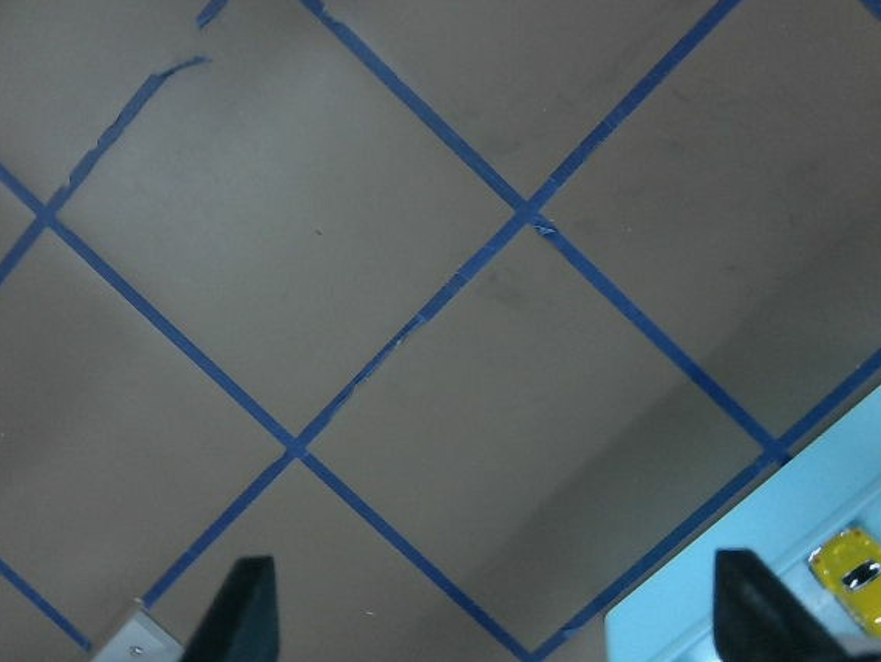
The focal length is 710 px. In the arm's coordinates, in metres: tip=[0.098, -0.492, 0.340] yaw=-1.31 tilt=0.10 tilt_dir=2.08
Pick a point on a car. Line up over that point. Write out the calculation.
Car: pixel (852, 565)
Going straight down, the gripper lands at: (502, 334)
Gap right in the image ≈ 0.231 m
Gap up in the image ≈ -0.153 m
Image right, in the arm's axes = (cos(yaw), sin(yaw)) = (cos(-1.31), sin(-1.31)) = (0.258, -0.966)
Image up, in the arm's axes = (-sin(yaw), cos(yaw)) = (0.966, 0.258)
Move = gap right · image right + gap up · image up = 0.231 · (0.258, -0.966) + (-0.153) · (0.966, 0.258) = (-0.088, -0.263) m
New position = tip + move = (0.098, -0.492) + (-0.088, -0.263) = (0.010, -0.755) m
Distance to move = √((-0.088)² + (-0.263)²) = 0.277 m
Lined up already (within 0.02 m)? 0.277 ≥ 0.02, so no
